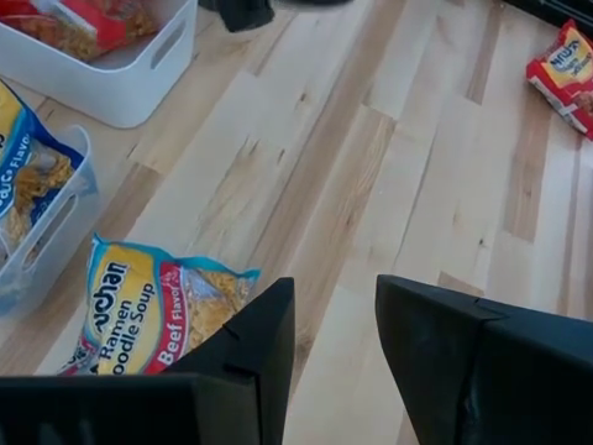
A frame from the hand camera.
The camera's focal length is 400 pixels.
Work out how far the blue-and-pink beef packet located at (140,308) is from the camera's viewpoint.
Roughly 0.259 meters
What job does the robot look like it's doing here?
Probably sorting packets into bins
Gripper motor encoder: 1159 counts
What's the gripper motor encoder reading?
The gripper motor encoder reads 1159 counts.
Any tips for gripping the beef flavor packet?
Grip gently, avoid crushing the noodles
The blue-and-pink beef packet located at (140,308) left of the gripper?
Yes
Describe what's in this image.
A black gripper is over a wooden tabletop with packets of instant noodles, some loose on the table and some in white and clear plastic bins.
